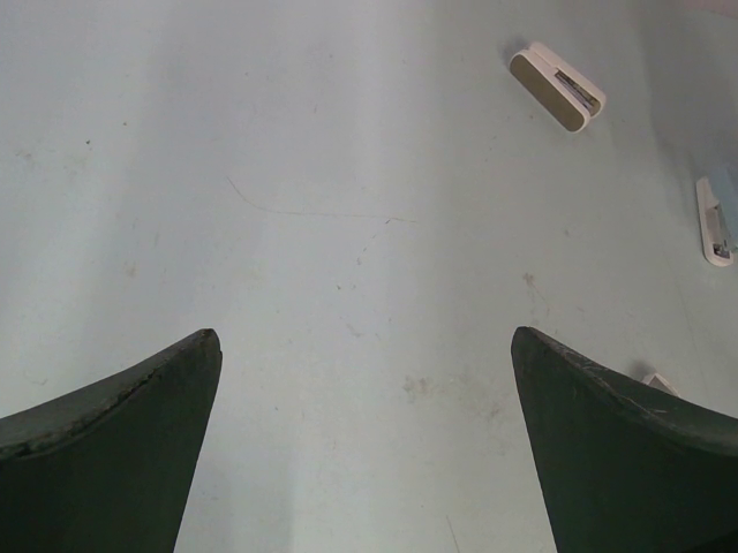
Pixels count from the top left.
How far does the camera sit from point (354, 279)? approx. 0.404m
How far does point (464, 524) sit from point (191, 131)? approx. 0.375m
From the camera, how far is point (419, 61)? approx. 0.502m
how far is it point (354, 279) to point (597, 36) approx. 0.448m
